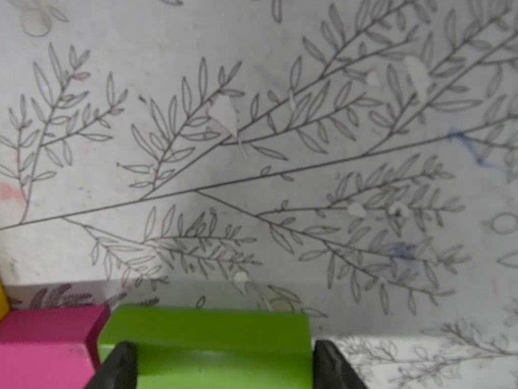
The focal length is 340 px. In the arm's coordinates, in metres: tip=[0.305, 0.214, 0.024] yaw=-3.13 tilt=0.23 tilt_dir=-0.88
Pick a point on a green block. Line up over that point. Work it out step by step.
Green block: pixel (224, 364)
Spot straight below the gripper: (226, 359)
Gap right in the picture ≈ 0.000 m
Gap up in the picture ≈ 0.000 m
Picture right, in the arm's axes = (cos(yaw), sin(yaw)) = (cos(-3.13), sin(-3.13)) = (-1.000, -0.012)
Picture up, in the arm's axes = (-sin(yaw), cos(yaw)) = (0.012, -1.000)
Move = gap right * picture right + gap up * picture up = 0.000 * (-1.000, -0.012) + 0.000 * (0.012, -1.000) = (0.000, 0.000) m
New position = tip + move = (0.305, 0.214) + (0.000, 0.000) = (0.305, 0.214) m
Distance to move = sqrt(0.000^2 + 0.000^2) = 0.000 m
Already lined up (within 0.02 m)? 0.000 < 0.02, so yes
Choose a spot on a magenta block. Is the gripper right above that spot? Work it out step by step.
Magenta block: pixel (24, 373)
Spot straight below the gripper: (226, 359)
Gap right in the picture ≈ -0.063 m
Gap up in the picture ≈ -0.012 m
Picture right, in the arm's axes = (cos(yaw), sin(yaw)) = (cos(-3.13), sin(-3.13)) = (-1.000, -0.012)
Picture up, in the arm's axes = (-sin(yaw), cos(yaw)) = (0.012, -1.000)
Move = gap right * picture right + gap up * picture up = -0.063 * (-1.000, -0.012) + (-0.012) * (0.012, -1.000) = (0.063, 0.013) m
New position = tip + move = (0.305, 0.214) + (0.063, 0.013) = (0.368, 0.227) m
Distance to move = sqrt(0.063^2 + 0.013^2) = 0.064 m
Lined up (within 0.02 m)? 0.064 >= 0.02, so no
